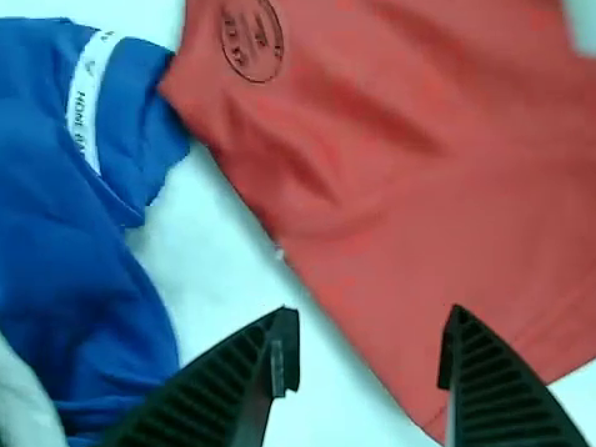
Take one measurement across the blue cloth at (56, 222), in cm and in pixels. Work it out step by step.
Physical size: about 14.6 cm
Edge pixels: (56, 20), (56, 406)
Size in the image = 406 - 20 = 386 px
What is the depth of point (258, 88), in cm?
19.7
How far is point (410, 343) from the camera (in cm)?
21.8
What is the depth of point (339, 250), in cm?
21.3
